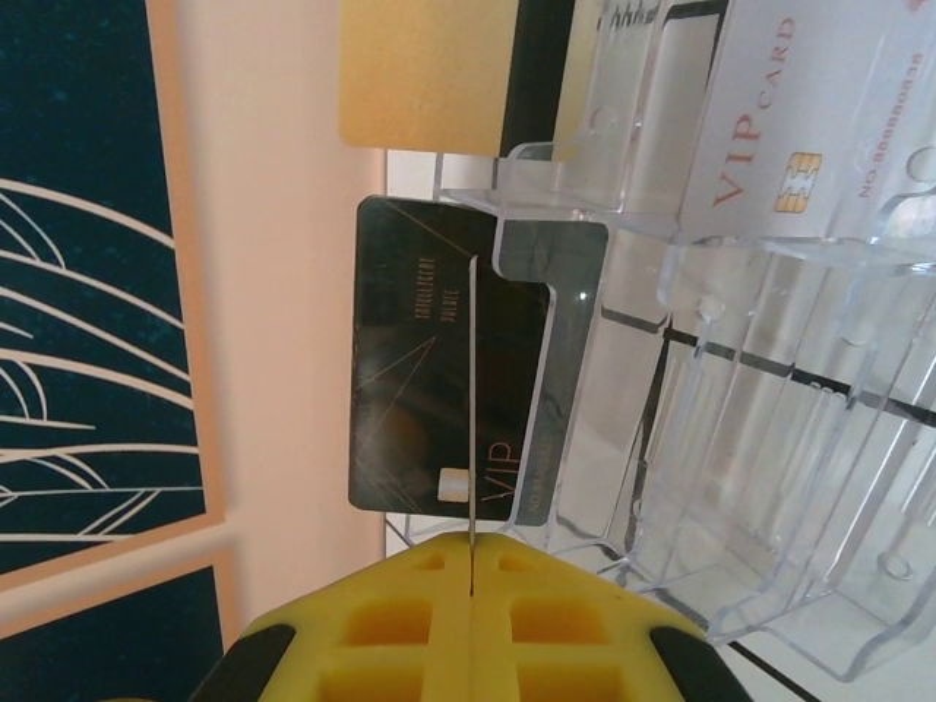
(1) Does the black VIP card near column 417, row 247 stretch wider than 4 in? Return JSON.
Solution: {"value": false}
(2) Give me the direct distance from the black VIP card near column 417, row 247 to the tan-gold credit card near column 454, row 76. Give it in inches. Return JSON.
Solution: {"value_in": 1.3}
